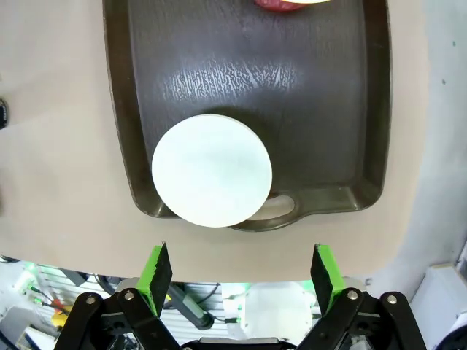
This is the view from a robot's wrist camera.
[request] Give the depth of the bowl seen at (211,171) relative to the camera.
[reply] approximately 0.237 meters
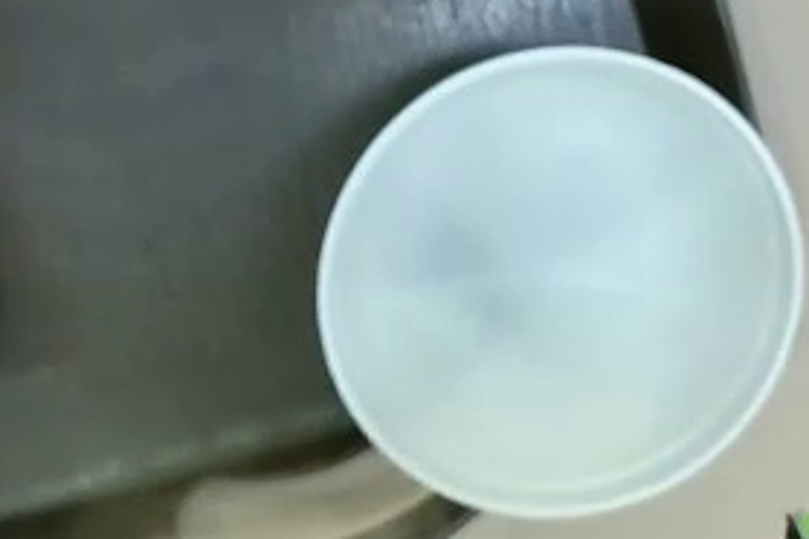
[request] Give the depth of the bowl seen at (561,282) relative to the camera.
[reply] approximately 0.289 meters
